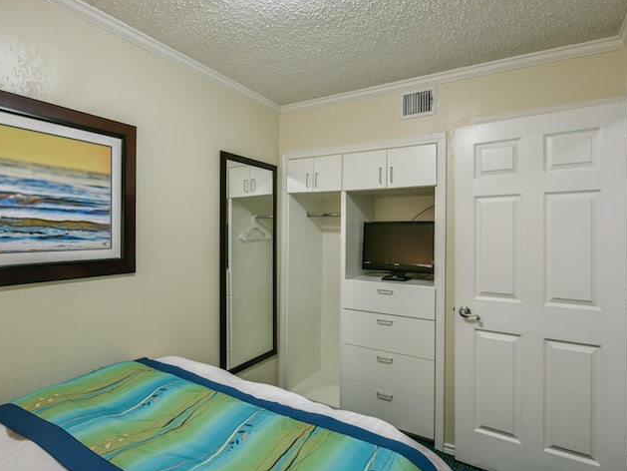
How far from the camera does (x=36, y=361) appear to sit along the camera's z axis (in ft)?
5.09

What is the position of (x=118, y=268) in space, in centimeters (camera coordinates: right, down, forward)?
(-105, 18, 184)

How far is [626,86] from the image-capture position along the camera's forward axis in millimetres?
1927

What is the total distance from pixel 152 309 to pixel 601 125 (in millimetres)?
2708

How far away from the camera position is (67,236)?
5.38 feet

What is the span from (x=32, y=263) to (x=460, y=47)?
8.31 feet

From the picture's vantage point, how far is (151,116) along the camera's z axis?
6.65ft

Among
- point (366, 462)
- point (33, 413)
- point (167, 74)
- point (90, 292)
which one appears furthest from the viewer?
point (167, 74)

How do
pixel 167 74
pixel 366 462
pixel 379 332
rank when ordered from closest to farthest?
pixel 366 462 < pixel 167 74 < pixel 379 332

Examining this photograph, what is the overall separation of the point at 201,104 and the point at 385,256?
1760mm

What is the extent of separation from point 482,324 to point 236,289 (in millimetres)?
1722

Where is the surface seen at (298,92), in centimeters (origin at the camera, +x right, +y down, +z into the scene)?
(-12, -115, 275)

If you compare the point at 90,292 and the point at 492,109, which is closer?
the point at 90,292

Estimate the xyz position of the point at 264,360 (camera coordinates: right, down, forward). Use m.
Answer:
(-0.42, 1.06, 2.92)

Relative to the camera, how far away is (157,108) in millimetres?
2065

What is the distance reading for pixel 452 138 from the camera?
2.37 metres

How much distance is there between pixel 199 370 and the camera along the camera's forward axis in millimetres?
1790

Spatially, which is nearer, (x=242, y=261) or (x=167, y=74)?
(x=167, y=74)

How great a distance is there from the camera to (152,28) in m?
1.89

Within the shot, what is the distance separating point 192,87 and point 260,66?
47 centimetres

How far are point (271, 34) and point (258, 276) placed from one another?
5.73 feet

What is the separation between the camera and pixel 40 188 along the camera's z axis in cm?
153

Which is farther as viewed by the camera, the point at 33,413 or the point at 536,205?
the point at 536,205
